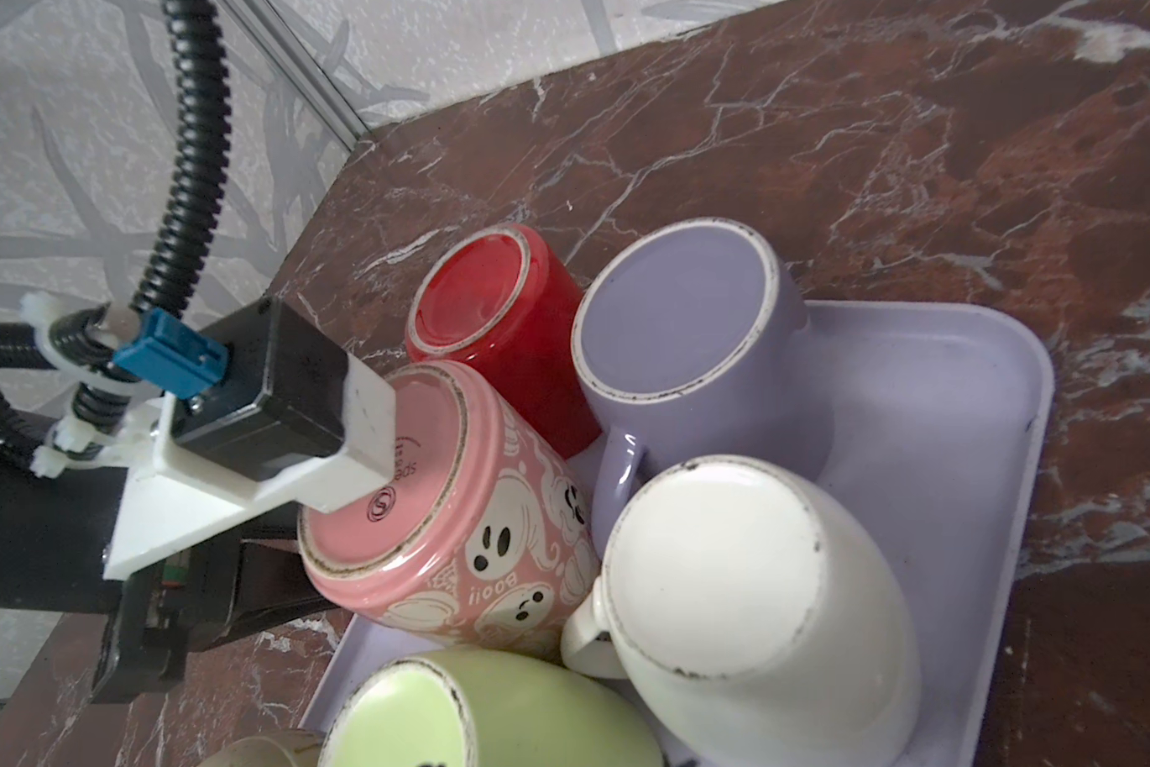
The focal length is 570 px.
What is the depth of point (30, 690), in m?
0.511
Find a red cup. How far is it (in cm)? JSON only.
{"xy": [496, 296], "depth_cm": 25.2}
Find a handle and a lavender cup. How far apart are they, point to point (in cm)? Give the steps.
Handle: pixel (619, 454), depth: about 19.9 cm
Lavender cup: pixel (692, 342), depth: about 18.4 cm
Difference in the image plane: about 4.0 cm
Depth difference = 19.9 - 18.4 = 1.5 cm
Straight-line distance = sqrt(difference in the image plane^2 + depth difference^2) = sqrt(4.0^2 + 1.5^2) = 4.3 cm
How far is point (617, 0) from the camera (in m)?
0.470
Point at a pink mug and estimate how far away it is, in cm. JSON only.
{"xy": [457, 555], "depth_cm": 16.9}
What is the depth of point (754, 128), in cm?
34.4
